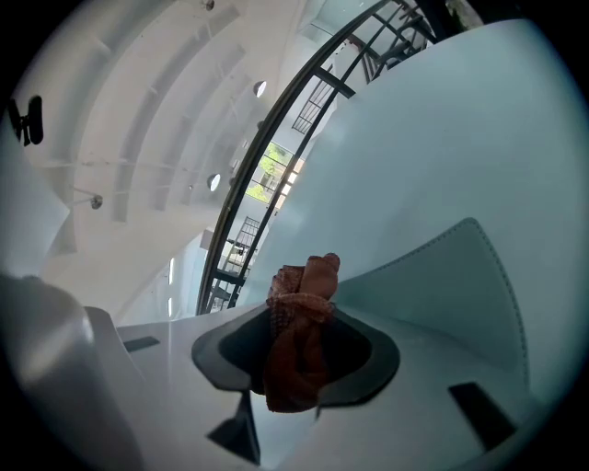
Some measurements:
Input: Range to the cloth at (296, 336)? Measure in centimeters. Answer in JSON.
Output: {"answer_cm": 7.4}
Input: Range to the surface at (389, 193)? Measure in centimeters. Answer in JSON.
Output: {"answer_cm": 12.7}
Input: Range to the surface at (382, 214)? Measure in centimeters. Answer in JSON.
Output: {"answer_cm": 12.8}
